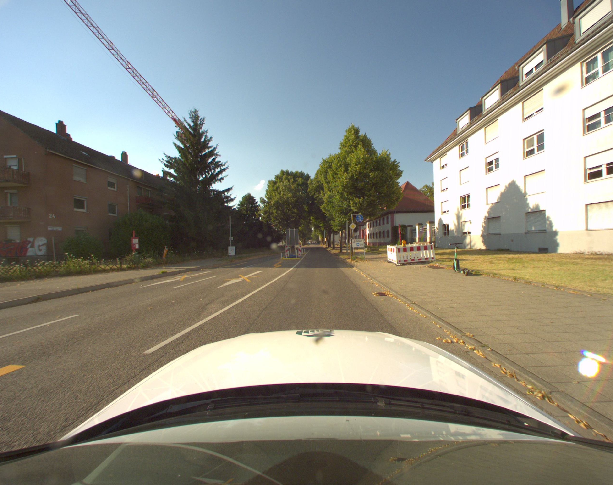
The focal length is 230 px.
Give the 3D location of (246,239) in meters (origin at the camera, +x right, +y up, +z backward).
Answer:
(-12.75, 0.71, -49.73)

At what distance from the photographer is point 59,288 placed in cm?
826

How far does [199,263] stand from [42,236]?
13378 mm

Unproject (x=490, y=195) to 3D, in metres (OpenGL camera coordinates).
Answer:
(16.41, 4.10, -20.31)

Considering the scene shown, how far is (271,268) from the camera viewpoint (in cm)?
1423

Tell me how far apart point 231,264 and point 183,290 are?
9.79 meters

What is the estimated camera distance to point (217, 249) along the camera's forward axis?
92.2ft

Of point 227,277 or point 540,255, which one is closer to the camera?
point 227,277

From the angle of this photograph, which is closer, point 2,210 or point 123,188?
point 2,210

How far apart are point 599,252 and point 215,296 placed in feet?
63.8

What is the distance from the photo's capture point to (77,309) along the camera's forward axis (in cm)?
574

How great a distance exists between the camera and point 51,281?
10.3 metres

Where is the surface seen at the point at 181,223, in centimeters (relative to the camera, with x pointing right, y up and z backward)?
(-1331, 197, -2510)

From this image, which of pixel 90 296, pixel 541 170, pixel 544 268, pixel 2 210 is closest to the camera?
pixel 90 296

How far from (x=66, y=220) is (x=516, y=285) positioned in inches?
1208

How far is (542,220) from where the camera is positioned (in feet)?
51.1

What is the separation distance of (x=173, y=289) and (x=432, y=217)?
49.3 meters

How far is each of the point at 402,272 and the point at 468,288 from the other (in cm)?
386

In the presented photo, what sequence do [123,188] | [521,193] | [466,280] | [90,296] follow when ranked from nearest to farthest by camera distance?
[90,296], [466,280], [521,193], [123,188]

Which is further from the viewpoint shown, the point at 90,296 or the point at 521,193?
the point at 521,193

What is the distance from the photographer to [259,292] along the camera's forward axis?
7.40 meters

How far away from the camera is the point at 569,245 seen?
1385 centimetres

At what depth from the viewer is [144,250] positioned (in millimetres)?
22875
